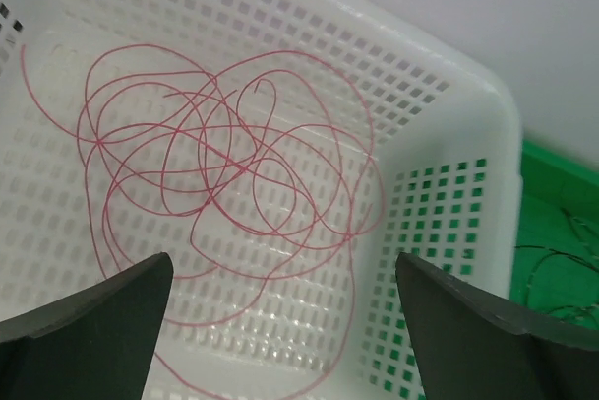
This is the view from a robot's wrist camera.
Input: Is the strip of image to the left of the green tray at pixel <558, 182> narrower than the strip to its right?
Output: no
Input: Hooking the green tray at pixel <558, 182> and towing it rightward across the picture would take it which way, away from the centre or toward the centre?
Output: away from the centre
